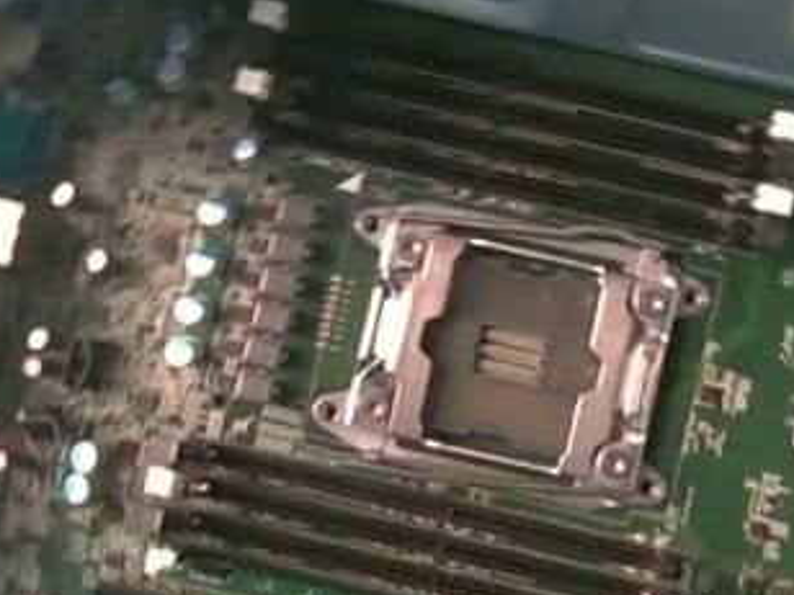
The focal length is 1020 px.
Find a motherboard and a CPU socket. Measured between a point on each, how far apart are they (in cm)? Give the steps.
Motherboard: at (439, 341), depth ≈ 29.3 cm
CPU socket: at (519, 338), depth ≈ 29.4 cm
Gap across the image ≈ 2.3 cm
Depth gap = 29.4 - 29.3 = 0.1 cm
Total distance = √(gap across the image² + depth gap²) = √(2.3² + 0.1²) = 2.3 cm
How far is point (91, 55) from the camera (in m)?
0.305
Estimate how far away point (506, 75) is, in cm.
29.6
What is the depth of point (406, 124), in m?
0.296
